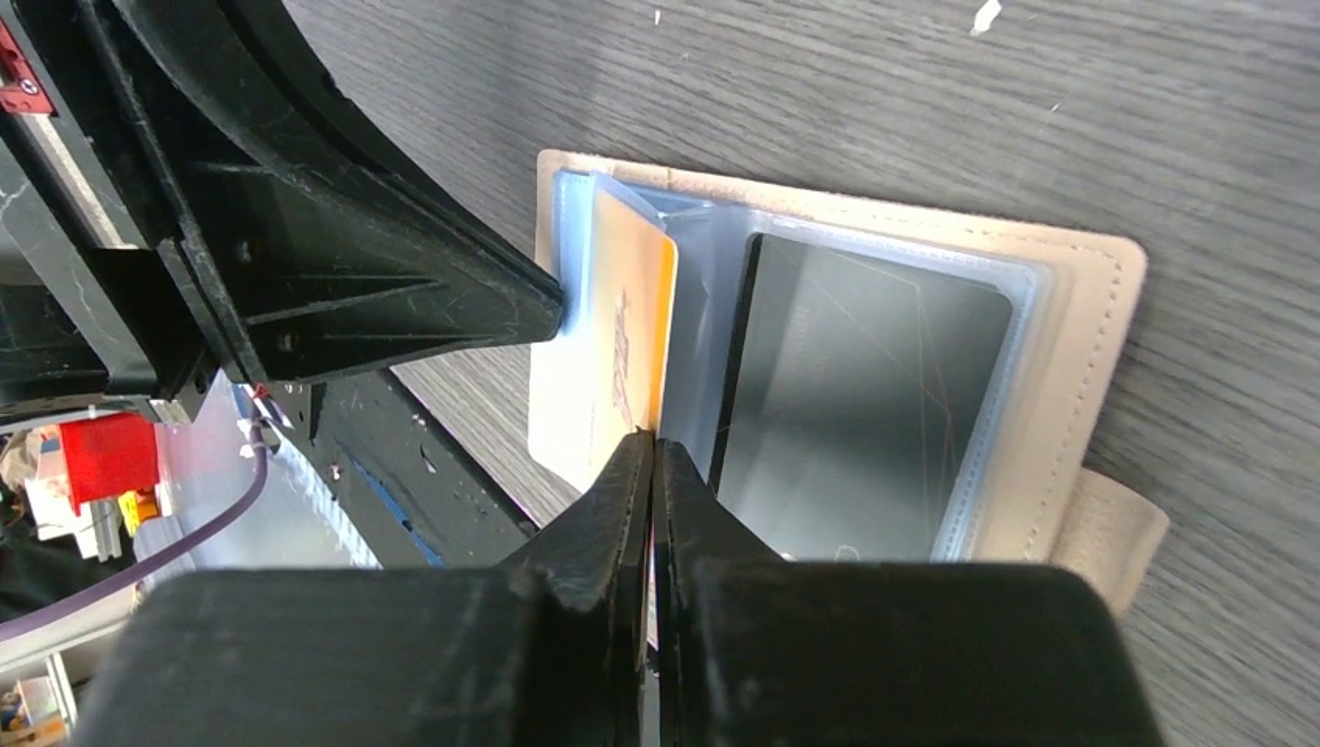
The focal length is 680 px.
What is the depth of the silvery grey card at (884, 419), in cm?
15.3
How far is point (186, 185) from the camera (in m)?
0.13
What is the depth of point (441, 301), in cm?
18.1
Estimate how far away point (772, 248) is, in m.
0.15
